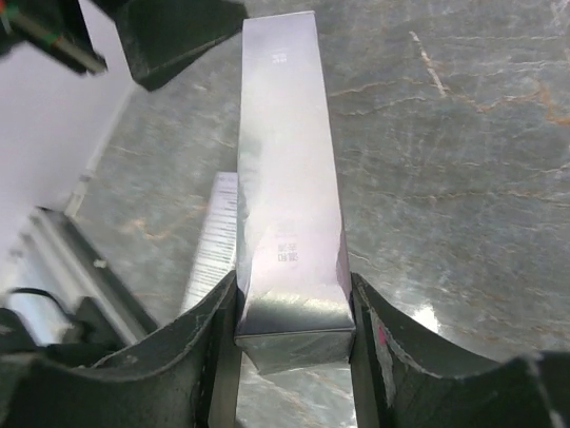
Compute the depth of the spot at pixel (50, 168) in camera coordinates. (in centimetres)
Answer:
Maybe 60.2 centimetres.
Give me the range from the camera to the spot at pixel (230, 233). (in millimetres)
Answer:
I'd say 325 millimetres.
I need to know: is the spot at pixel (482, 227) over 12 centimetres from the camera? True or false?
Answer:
true
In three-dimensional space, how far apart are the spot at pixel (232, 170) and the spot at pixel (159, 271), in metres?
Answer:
About 0.128 metres.
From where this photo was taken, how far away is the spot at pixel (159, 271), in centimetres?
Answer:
42.1 centimetres.
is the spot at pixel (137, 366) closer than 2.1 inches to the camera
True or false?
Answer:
false
